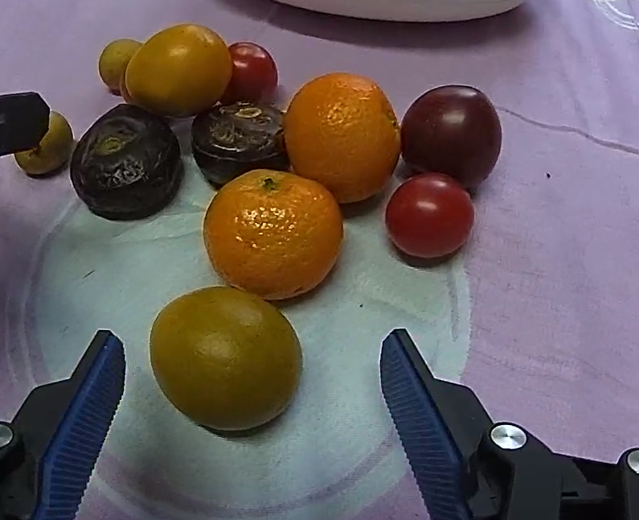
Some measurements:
**Question:** What depth would a depth sensor at the camera report for pixel (297, 37)?
A) 24.7 cm B) 61.0 cm C) 38.8 cm
**Answer:** A) 24.7 cm

**Question:** How far into the scene is pixel (209, 105), counting from the camera?
A) 17.9 cm B) 60.4 cm C) 40.3 cm D) 26.9 cm
**Answer:** A) 17.9 cm

**Question:** how far away is the greenish-orange fruit located at (223, 356) from the camera in this shot
A) 11.5 cm B) 6.5 cm C) 3.6 cm
**Answer:** A) 11.5 cm

**Question:** If you stretched a string from pixel (209, 105) straight to the greenish-orange fruit located at (223, 356), how long would it be?
A) 10.6 cm B) 6.8 cm
**Answer:** A) 10.6 cm

**Question:** Tell me if pixel (239, 32) is farther away than pixel (1, 377).
A) No B) Yes
**Answer:** B) Yes

**Question:** Which of pixel (263, 392) or pixel (133, 112) is the shorter distance from the camera?
A) pixel (263, 392) B) pixel (133, 112)
**Answer:** A) pixel (263, 392)

**Question:** Looking at this photo, what's the depth of pixel (285, 490)?
A) 12.6 cm B) 26.9 cm
**Answer:** A) 12.6 cm

